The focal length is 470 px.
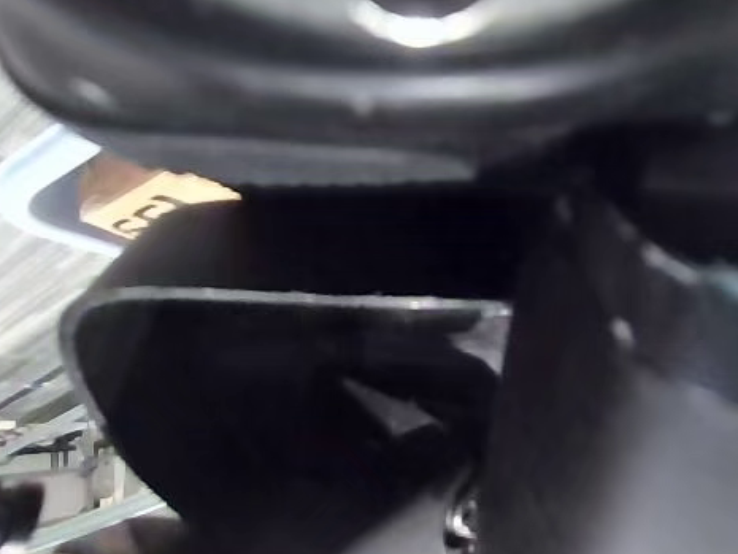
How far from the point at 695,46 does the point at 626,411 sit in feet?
0.11

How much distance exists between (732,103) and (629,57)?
0.01m

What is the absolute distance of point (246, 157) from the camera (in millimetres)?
59

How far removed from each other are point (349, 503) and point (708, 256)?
0.355 feet

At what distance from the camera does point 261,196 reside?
3.64 inches

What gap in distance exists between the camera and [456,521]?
12.6cm

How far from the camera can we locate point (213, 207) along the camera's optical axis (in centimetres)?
9.7

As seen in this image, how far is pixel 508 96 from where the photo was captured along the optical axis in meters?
0.04

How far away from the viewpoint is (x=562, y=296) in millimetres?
49

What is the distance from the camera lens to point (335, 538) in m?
0.12

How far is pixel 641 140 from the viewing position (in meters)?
0.04

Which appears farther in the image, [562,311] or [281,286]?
[281,286]

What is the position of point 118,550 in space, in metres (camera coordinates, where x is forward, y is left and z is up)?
(0.130, 0.066, -0.073)

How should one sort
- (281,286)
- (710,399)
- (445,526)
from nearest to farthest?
1. (710,399)
2. (281,286)
3. (445,526)

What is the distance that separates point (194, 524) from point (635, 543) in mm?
115

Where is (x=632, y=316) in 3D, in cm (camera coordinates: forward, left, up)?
(4.0, -2.3, -0.4)

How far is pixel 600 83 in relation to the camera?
0.04 meters

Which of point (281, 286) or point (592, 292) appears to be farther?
point (281, 286)

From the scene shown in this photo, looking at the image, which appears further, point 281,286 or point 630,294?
point 281,286

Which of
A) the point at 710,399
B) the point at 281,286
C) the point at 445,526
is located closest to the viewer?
the point at 710,399

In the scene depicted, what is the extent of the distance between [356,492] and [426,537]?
0.02 metres

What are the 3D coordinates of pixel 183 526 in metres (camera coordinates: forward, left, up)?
(0.126, 0.048, -0.065)
